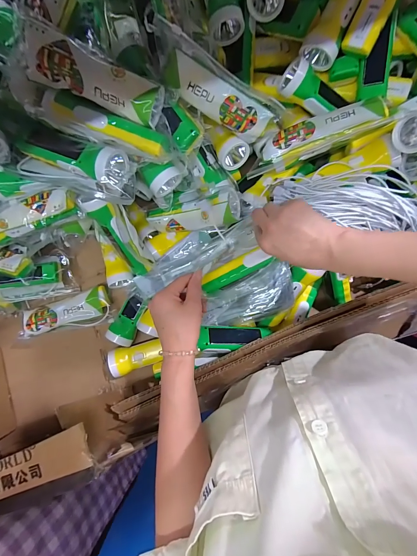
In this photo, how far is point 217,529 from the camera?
0.199 meters

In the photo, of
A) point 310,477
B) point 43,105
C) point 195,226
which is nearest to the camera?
point 310,477

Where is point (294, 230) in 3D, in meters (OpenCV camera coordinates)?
(0.098, -0.054, 0.308)

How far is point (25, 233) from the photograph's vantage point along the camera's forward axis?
0.433 metres

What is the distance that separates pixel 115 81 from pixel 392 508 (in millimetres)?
459

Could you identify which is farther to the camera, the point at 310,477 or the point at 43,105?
the point at 43,105

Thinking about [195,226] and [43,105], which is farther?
[195,226]

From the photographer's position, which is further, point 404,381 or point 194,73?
point 194,73

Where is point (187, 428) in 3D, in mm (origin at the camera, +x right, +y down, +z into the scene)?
(-24, 175, 315)

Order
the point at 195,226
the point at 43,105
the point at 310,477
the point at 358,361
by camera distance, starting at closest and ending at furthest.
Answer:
the point at 310,477 < the point at 358,361 < the point at 43,105 < the point at 195,226

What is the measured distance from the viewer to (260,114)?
1.324 feet

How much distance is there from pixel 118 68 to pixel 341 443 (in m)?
0.438

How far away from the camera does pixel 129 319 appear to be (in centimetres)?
51.2

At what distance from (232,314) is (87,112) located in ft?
1.207

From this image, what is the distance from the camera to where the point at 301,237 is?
1.004 ft

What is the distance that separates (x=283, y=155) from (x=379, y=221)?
0.172m

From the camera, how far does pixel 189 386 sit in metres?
0.330

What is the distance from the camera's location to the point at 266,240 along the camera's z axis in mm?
328

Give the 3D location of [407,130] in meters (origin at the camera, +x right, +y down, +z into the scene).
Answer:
(0.278, -0.206, 0.377)

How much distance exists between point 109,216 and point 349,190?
357 mm

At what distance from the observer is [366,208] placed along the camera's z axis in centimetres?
38.9

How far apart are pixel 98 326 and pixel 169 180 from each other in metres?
0.336

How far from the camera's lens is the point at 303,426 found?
215 mm
